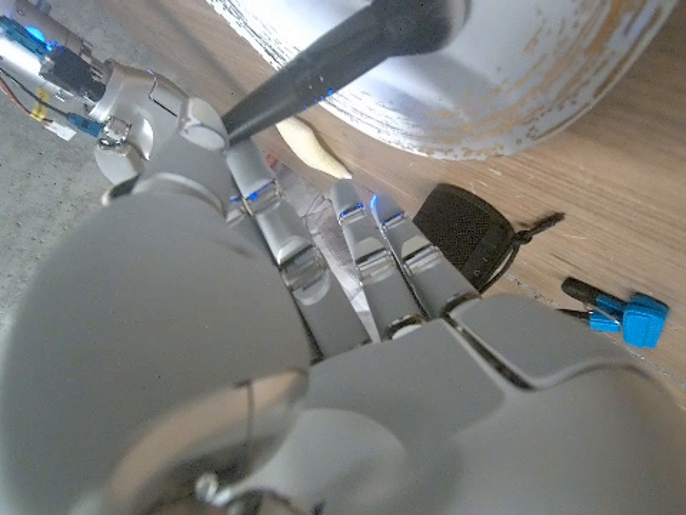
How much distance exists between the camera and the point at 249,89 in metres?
0.43

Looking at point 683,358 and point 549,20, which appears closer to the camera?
point 549,20

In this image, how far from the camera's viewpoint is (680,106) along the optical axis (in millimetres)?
95

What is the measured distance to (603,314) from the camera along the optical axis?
0.23 m

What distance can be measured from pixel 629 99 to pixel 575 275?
0.578 ft

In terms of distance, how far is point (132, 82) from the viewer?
0.34 metres

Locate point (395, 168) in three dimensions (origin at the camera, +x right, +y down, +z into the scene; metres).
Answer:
(0.050, -0.078, 0.307)

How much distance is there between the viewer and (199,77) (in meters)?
0.59

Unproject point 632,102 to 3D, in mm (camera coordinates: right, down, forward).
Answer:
(94, -46, 103)

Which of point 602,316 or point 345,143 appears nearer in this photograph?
point 602,316

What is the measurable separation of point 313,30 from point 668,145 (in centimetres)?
17.4

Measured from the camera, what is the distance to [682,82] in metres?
0.09

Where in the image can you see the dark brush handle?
(343, 49)

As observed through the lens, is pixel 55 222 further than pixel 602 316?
Yes

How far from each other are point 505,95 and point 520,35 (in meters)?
0.02

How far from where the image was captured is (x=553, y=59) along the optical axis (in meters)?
0.10

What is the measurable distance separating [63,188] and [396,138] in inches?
34.15

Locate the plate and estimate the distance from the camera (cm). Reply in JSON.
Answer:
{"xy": [542, 72], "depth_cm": 10.3}

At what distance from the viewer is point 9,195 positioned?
2.255 ft
